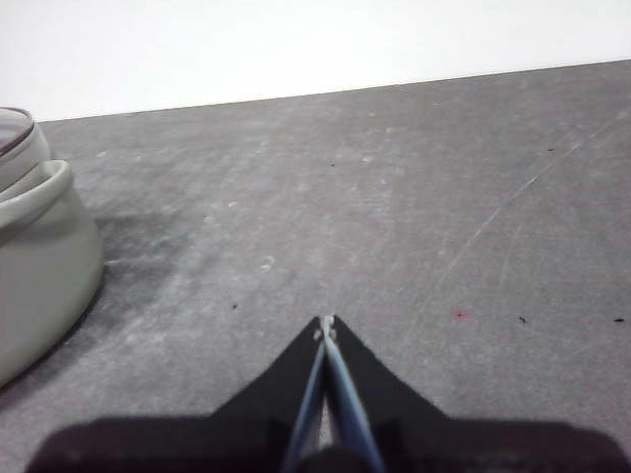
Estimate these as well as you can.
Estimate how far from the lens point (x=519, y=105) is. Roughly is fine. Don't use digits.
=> Five hundred seventy-four millimetres
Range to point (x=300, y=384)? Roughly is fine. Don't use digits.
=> Eighty-nine millimetres
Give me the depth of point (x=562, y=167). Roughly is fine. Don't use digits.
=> Four hundred twenty-three millimetres
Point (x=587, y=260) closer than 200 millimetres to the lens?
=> No
